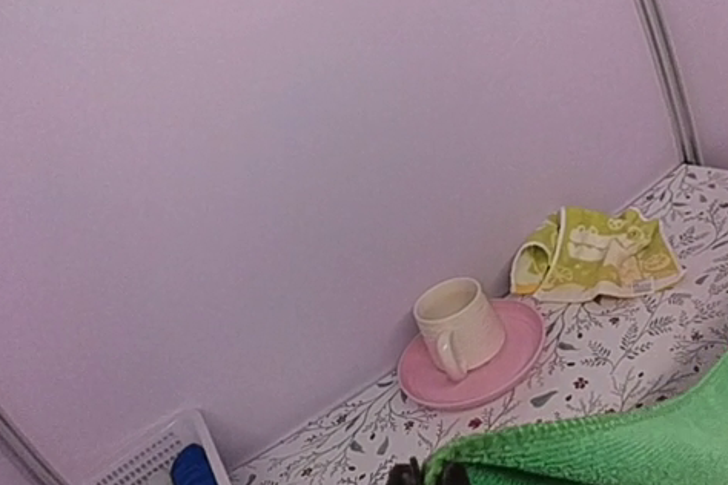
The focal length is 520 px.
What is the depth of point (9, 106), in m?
0.47
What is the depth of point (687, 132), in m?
0.90
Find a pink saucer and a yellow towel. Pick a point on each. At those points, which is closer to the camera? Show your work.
Pink saucer: at (423, 381), depth ≈ 64.8 cm
Yellow towel: at (587, 254), depth ≈ 75.4 cm
Compare the depths: 64.8 < 75.4
Closer to the camera: pink saucer
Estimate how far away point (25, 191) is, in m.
0.49
